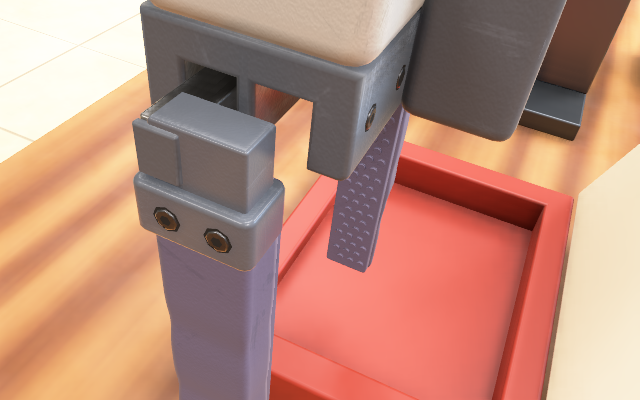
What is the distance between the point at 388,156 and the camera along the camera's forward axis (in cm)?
18.5

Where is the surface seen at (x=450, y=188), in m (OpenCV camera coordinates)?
(0.077, -0.007, 0.334)

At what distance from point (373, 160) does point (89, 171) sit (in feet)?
0.72

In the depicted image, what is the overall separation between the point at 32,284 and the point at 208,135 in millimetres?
239

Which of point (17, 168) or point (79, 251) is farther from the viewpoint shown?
point (17, 168)

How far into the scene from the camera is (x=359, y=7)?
72 millimetres

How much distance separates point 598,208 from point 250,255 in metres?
0.25

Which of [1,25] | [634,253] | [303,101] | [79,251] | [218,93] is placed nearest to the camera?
[218,93]

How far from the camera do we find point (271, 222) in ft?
0.30

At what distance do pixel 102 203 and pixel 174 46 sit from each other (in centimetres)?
25.7

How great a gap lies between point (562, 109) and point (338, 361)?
0.28 metres

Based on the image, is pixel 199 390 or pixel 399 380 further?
pixel 399 380

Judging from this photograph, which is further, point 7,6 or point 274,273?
point 7,6

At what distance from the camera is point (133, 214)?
0.32 m

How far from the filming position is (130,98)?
1.335ft

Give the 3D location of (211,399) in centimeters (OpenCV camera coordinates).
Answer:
(-2.4, 4.5, 12.7)

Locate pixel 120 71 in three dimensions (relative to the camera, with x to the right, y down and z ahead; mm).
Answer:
(-671, -432, 1898)

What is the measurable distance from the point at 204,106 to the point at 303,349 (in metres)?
0.16

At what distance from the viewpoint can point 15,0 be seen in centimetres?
222.2

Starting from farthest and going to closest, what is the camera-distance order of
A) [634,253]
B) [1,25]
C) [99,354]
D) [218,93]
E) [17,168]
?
[1,25], [17,168], [99,354], [634,253], [218,93]

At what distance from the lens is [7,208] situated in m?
0.31

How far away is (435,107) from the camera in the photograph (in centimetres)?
10.4

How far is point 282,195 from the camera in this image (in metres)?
0.09
